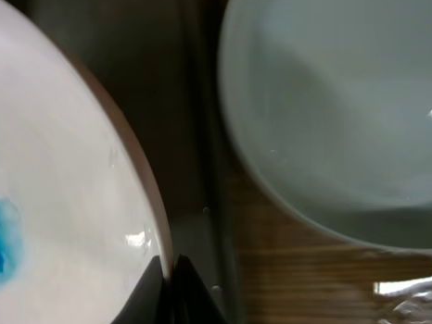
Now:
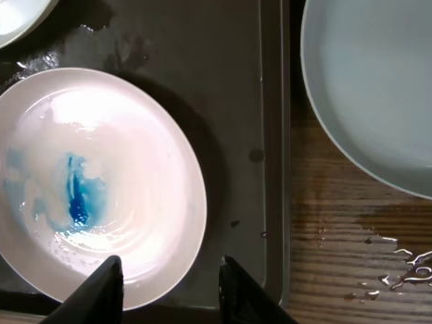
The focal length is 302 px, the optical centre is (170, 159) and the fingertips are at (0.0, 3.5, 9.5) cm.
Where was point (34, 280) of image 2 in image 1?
out of view
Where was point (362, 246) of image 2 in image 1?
[324, 295]
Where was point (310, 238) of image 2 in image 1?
[267, 290]
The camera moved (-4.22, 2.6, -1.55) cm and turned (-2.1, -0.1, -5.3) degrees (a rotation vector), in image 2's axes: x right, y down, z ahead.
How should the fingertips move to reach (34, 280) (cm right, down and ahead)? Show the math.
Match in image 1: out of view, so can't triangulate
Estimated depth ≈ 25.6 cm
Right of the camera ≈ -11.6 cm
Down from the camera ≈ 10.4 cm
From the fingertips = (right, down, depth) - fingertips = (-11.6, 10.4, 25.6) - (0.0, 3.5, 9.5) = (-11.6, 6.9, 16.1) cm
Between the fingers? no
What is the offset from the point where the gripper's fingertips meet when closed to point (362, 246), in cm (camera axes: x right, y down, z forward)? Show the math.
Match in image 1: (324, 295)
Lens distortion: small
With the camera's turn undone = (324, 295) rotated by (2.1, 0.1, 5.3) degrees = (310, 295)
Shift in x = 310 - 362 = -52 px
Pixels from centre = 310 - 170 = 140 px
Depth = (focal length · move right - pixels from centre · move ahead) / shift = (302 · (-4.22) - 140 · (-1.55)) / (-52) = (-1274.44 - (-217)) / (-52) = -1057.44 / (-52) = 20.3 cm
Right of the camera ≈ 13.1 cm
Down from the camera ≈ 5.9 cm
From the fingertips = (right, down, depth) - fingertips = (13.1, 5.9, 20.3) - (0.0, 3.5, 9.5) = (13.1, 2.4, 10.8) cm
Between the fingers? no
